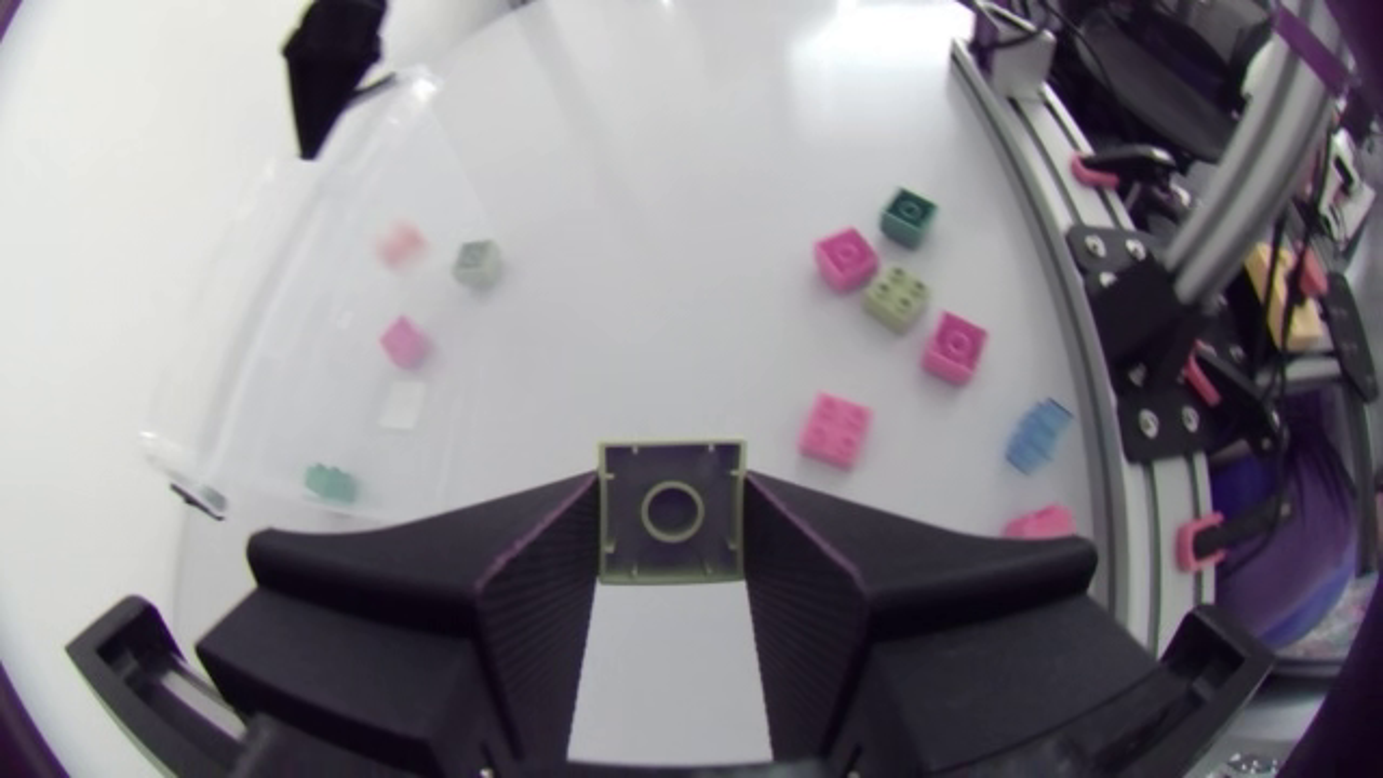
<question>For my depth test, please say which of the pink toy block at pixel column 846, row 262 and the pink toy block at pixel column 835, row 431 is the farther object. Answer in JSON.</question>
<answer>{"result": "pink toy block at pixel column 846, row 262"}</answer>
